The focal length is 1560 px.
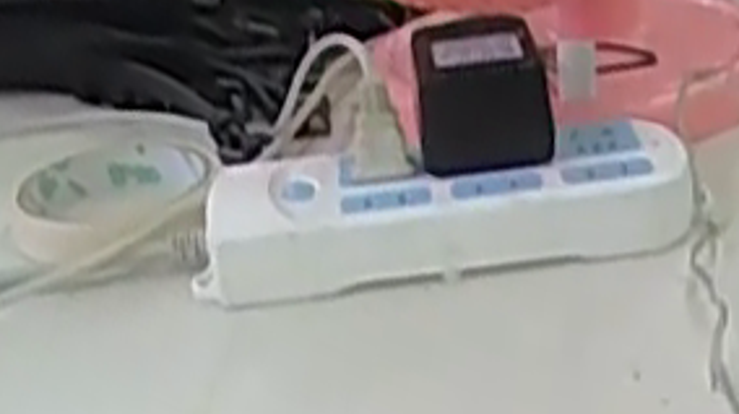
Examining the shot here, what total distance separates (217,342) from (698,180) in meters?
0.196

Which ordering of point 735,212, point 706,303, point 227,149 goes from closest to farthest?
point 706,303, point 735,212, point 227,149

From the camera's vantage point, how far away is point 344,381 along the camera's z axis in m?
0.527

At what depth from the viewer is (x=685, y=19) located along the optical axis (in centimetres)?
78.9

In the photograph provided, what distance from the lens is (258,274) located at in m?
0.575

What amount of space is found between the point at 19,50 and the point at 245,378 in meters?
0.373

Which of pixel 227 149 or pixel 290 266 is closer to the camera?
pixel 290 266

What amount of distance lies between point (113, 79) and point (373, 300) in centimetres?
27.6

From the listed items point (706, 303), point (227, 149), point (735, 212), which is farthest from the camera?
point (227, 149)

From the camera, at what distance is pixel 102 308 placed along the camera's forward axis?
0.598 metres

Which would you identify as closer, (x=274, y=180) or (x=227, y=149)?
(x=274, y=180)

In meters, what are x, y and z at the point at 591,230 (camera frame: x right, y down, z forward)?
(0.083, 0.009, 0.576)

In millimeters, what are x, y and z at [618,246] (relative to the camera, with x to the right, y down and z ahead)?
(93, 15, 578)

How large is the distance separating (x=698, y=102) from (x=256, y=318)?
0.740ft

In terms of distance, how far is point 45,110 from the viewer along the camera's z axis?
0.803 metres

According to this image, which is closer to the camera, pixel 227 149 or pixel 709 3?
pixel 227 149

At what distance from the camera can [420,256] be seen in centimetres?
57.6

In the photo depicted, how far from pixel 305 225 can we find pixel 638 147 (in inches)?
5.21

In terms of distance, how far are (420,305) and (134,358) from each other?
10.4 centimetres

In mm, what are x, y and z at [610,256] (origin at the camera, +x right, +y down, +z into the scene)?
(90, 18, 577)

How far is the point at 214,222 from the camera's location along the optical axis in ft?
1.967

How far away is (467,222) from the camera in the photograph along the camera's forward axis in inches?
22.71

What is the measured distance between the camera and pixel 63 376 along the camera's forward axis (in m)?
0.550
